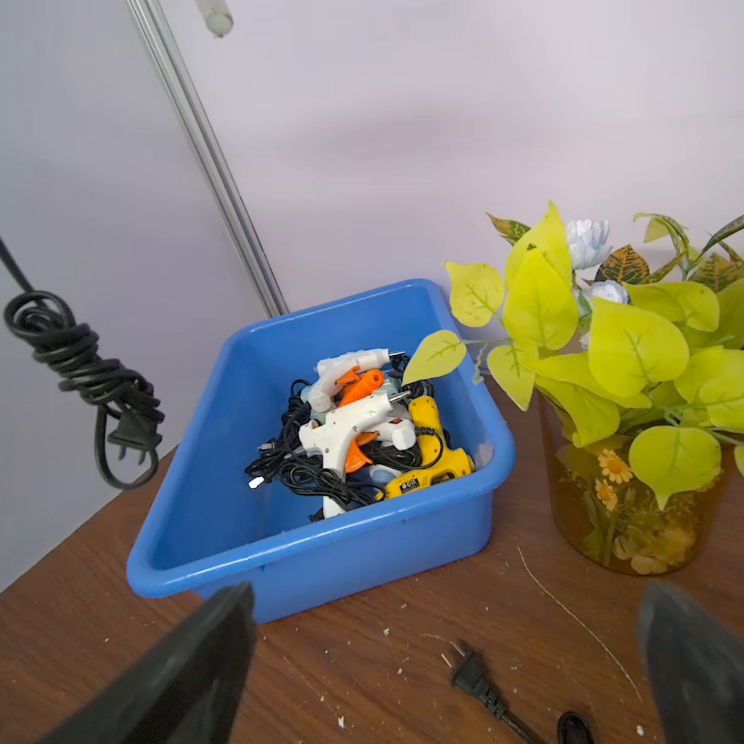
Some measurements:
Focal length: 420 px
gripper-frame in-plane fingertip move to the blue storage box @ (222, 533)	22 cm left, 23 cm down
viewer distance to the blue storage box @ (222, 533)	42 cm
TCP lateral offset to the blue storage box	22 cm left
